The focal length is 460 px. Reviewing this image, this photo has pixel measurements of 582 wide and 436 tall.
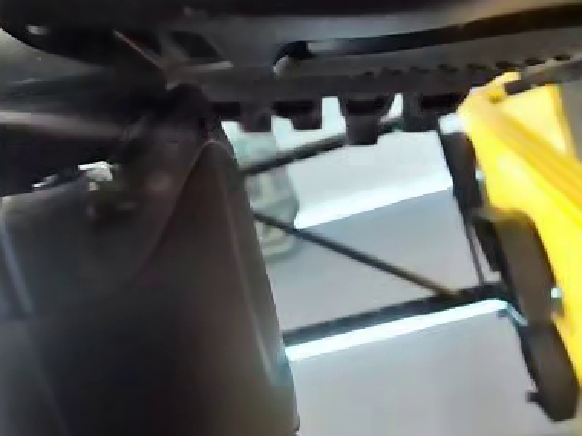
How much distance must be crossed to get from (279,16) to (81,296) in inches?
1.70

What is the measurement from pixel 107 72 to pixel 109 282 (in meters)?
0.033

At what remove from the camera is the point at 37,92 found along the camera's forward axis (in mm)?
68

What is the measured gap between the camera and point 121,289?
5.9 cm

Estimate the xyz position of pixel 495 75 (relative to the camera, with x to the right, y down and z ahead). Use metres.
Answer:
(0.040, -0.028, 0.088)

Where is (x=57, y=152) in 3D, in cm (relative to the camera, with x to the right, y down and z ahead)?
(-3.3, -0.9, 6.4)

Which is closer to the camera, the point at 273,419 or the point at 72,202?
the point at 72,202

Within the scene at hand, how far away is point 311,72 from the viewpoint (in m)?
0.080

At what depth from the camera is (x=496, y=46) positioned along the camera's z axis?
0.242 ft

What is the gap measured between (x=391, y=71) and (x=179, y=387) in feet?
0.202

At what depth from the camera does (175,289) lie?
0.209 ft

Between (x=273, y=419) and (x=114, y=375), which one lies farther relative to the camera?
(x=273, y=419)

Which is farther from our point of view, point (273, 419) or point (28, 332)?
point (273, 419)

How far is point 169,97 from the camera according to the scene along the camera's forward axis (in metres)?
0.071

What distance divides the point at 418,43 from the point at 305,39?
0.061 feet

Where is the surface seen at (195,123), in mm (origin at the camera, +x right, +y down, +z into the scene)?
(-14, -14, 68)

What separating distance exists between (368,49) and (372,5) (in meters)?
0.012

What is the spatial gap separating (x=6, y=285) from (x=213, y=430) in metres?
0.037

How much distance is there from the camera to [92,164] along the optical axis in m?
0.060

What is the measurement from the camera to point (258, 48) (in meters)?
0.067

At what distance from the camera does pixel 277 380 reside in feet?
0.287
